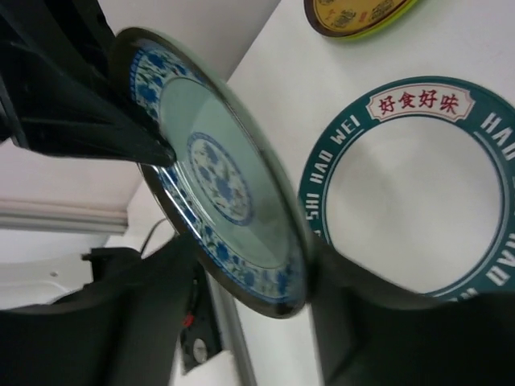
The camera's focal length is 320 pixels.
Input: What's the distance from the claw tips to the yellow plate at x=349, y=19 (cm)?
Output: 24.2
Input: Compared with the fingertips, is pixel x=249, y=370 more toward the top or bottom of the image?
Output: bottom
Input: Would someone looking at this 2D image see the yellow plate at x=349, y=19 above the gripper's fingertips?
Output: yes
